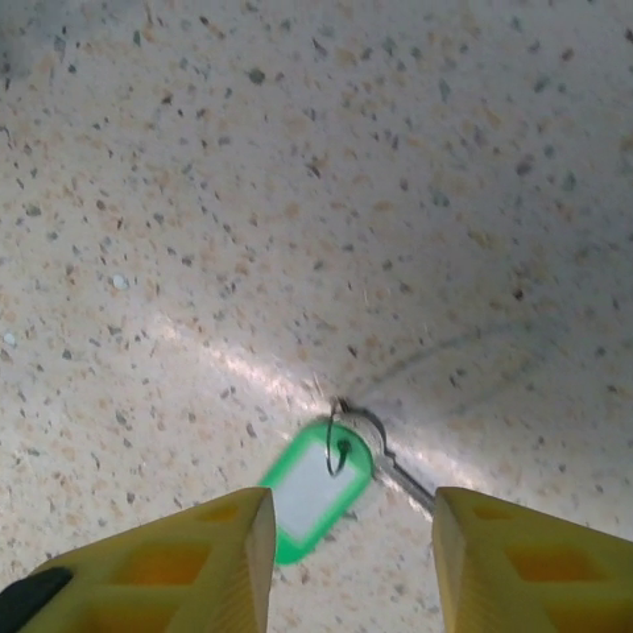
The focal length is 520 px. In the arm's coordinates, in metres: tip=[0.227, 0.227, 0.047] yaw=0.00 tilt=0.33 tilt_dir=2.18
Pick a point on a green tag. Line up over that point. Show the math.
Green tag: at (313, 497)
Where the gripper would land: (381, 432)
Error right in the picture ≈ -0.019 m
Error up in the picture ≈ -0.020 m
Picture right, in the arm's axes = (cos(yaw), sin(yaw)) = (cos(0.00), sin(0.00)) = (1.000, 0.000)
Picture up, in the arm's axes = (-sin(yaw), cos(yaw)) = (0.000, 1.000)
Move = error right · picture right + error up · picture up = -0.019 · (1.000, 0.000) + (-0.020) · (0.000, 1.000) = (-0.019, -0.020) m
Target = tip + move = (0.227, 0.227) + (-0.019, -0.020) = (0.208, 0.207) m
Length of the move = √((-0.019)² + (-0.020)²) = 0.028 m
Already lined up (within 0.02 m)? 0.028 ≥ 0.02, so no
